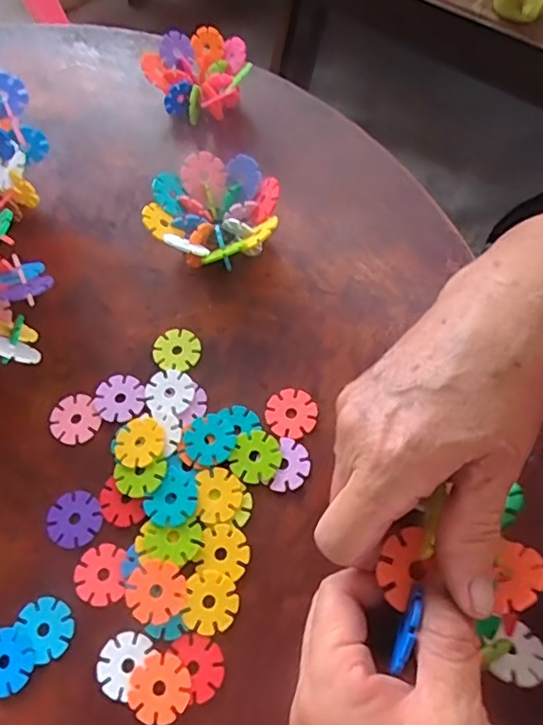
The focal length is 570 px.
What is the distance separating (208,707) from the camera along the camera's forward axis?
28.9 centimetres

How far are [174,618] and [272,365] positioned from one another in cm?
15.9

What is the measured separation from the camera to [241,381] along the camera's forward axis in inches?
14.43

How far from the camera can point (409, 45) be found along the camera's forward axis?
87.2 centimetres

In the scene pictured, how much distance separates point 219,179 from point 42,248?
0.14m

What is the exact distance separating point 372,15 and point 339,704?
0.94 m

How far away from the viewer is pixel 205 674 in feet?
0.97

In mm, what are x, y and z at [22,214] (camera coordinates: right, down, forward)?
(-188, -111, 427)

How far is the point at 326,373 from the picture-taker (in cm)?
36.7

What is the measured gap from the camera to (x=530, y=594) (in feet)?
0.71

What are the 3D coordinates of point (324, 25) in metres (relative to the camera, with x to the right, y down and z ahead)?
(0.088, -0.564, 0.949)

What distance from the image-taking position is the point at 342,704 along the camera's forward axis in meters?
0.19

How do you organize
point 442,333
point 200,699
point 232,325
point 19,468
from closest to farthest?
point 442,333 → point 200,699 → point 19,468 → point 232,325

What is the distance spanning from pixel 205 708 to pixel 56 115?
0.45 m

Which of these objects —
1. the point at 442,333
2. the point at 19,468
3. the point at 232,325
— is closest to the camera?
the point at 442,333

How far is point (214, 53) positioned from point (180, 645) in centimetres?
43.1

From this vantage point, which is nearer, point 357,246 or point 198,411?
point 198,411

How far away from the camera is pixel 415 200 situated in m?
0.42

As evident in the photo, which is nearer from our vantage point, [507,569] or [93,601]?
[507,569]

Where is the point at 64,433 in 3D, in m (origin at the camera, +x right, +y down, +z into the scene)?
(-0.130, 0.045, 0.356)

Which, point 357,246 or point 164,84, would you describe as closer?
point 357,246

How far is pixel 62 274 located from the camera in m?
0.41

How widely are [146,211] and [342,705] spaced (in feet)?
1.02
